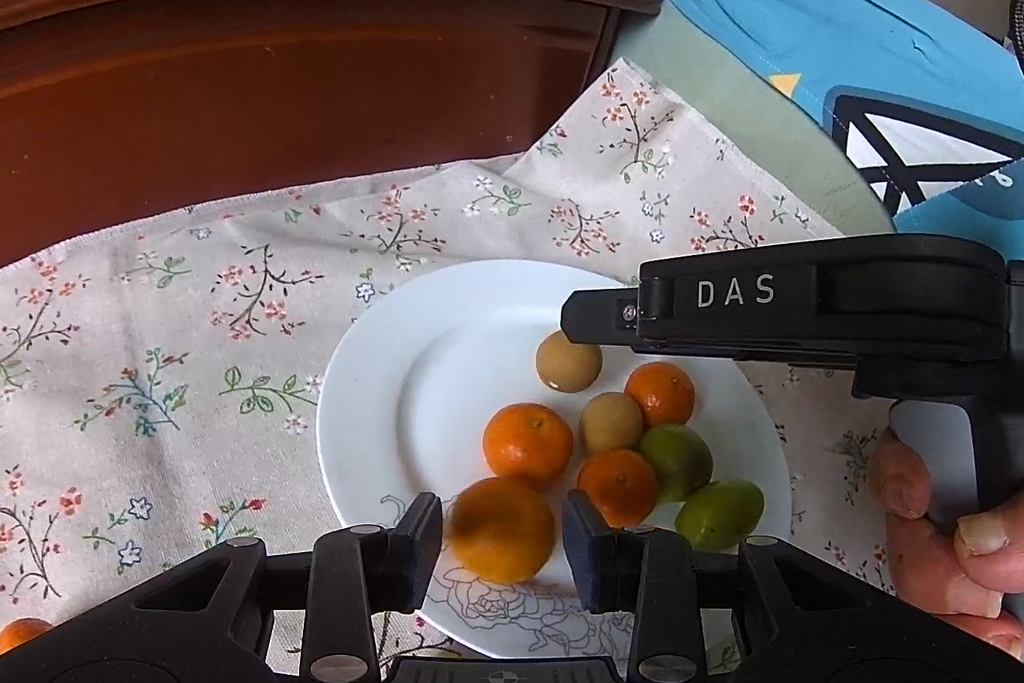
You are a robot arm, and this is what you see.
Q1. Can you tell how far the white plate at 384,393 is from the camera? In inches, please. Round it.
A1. The white plate at 384,393 sits about 9 in away.

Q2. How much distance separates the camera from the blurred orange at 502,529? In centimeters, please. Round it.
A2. The blurred orange at 502,529 sits about 17 cm away.

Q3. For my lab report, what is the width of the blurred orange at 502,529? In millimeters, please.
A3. 36 mm wide.

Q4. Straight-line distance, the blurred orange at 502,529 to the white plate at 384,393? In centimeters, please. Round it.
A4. Looks like 8 cm.

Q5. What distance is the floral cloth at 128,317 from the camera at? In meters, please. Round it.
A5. Looks like 0.22 m.

